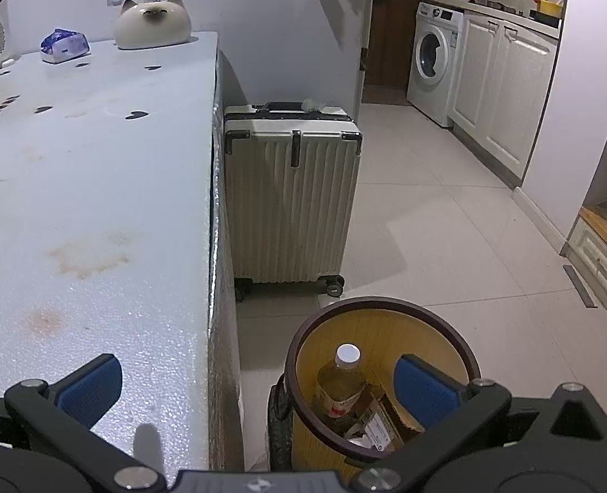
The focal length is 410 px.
Input: How far away from the viewer does the spot at [340, 79] sit?
Output: The camera is 111 cm from the spot at [340, 79].
Input: Need depth of the spot at [328, 130] from the camera.
Output: Looks like 99 cm.
Input: Which is at less depth: the spot at [388, 288] or the spot at [502, 51]?
Output: The spot at [388, 288], I think.
Input: The spot at [6, 182] is it farther from camera than the spot at [486, 42]?
Output: nope
Input: How far off is the spot at [520, 154] from whoever took this picture?
Output: It's 187 cm away.
